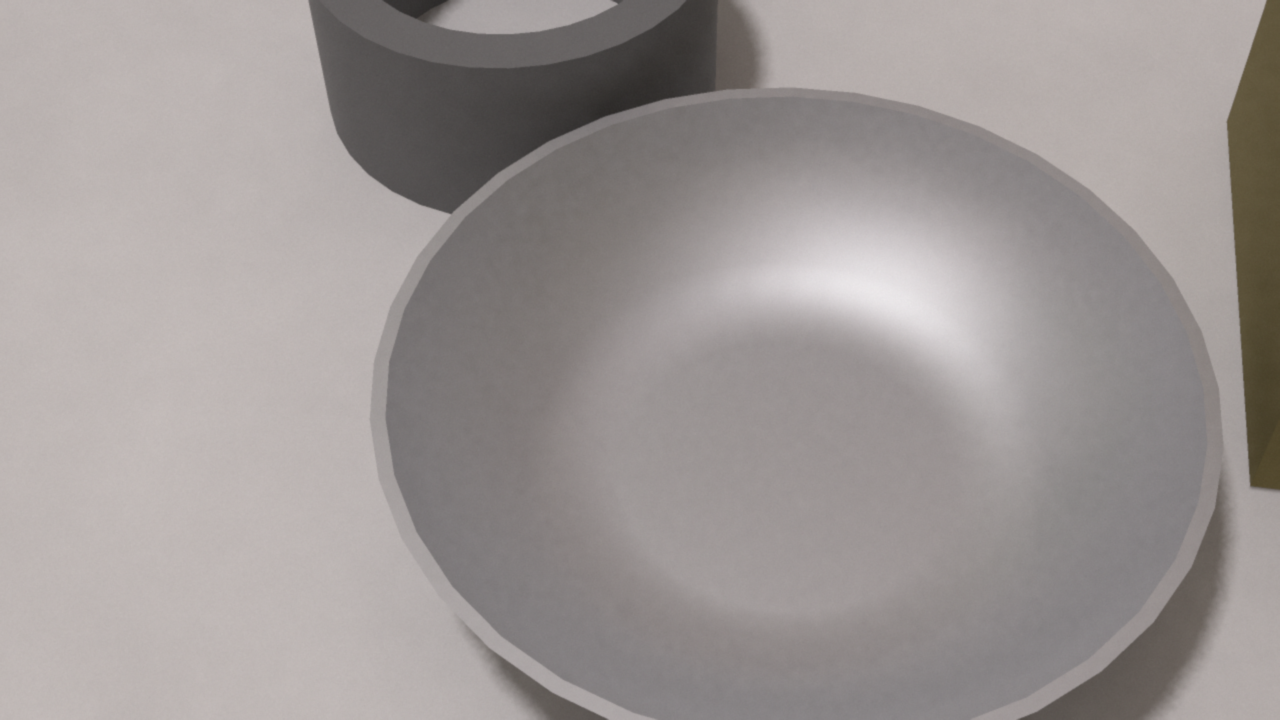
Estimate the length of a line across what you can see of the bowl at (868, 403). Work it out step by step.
True size ≈ 16.3 cm
Edges: (371, 403), (1219, 403)
Size in the image = 1219 - 371 = 848 px
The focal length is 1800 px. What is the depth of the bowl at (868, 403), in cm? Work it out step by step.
Depth = focal length * true size / size in the image = 1800 * 16.3 / 848 = 34.6 cm
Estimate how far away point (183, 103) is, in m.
0.45
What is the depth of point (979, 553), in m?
0.36
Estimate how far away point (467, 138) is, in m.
0.41
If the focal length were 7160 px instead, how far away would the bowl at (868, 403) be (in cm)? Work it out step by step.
Depth = focal length * true size / size in the image = 7160 * 16.3 / 848 = 137.6 cm
